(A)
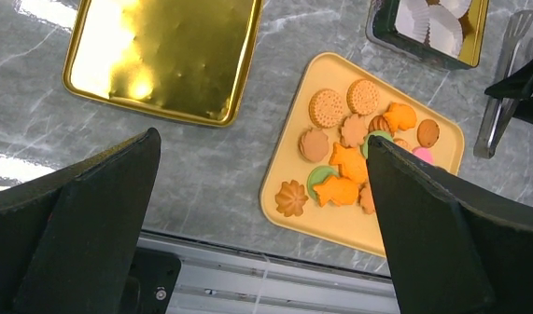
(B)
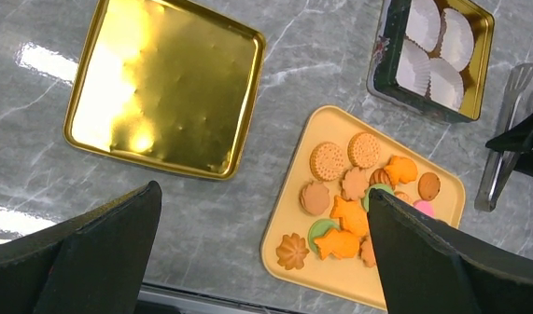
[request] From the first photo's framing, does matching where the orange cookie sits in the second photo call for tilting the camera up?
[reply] yes
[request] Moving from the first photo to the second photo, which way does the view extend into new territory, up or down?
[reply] up
